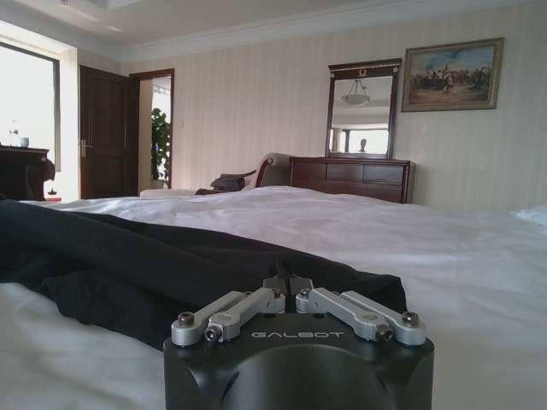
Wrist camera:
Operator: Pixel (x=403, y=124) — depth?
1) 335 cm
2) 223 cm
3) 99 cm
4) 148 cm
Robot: 1
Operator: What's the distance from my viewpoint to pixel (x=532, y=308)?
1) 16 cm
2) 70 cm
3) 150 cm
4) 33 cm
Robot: 4
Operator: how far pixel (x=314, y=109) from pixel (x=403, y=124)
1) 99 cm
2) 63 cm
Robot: 1
